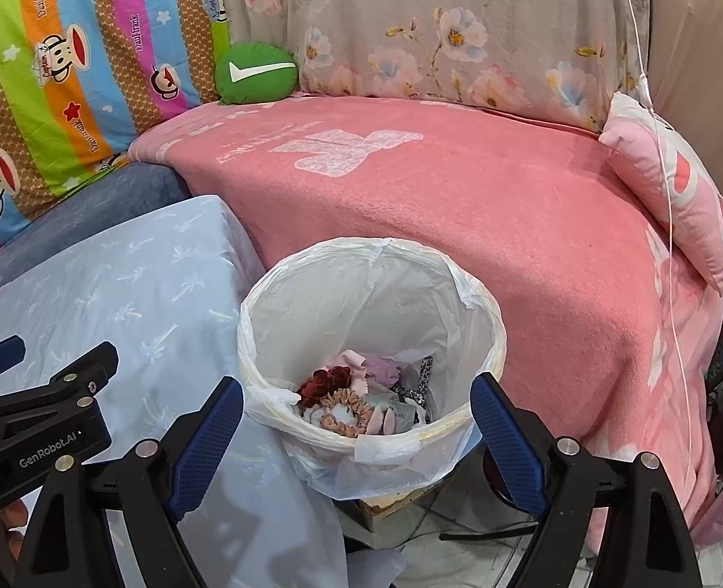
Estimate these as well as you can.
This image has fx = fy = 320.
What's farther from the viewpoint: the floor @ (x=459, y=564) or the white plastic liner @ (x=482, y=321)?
floor
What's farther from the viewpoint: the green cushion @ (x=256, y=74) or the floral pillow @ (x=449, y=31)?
green cushion
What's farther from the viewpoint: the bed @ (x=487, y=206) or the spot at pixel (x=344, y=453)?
bed @ (x=487, y=206)
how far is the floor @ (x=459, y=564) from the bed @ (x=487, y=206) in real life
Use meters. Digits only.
0.878
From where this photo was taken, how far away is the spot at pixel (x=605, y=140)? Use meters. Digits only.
0.374
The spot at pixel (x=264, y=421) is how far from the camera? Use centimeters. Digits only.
22.6
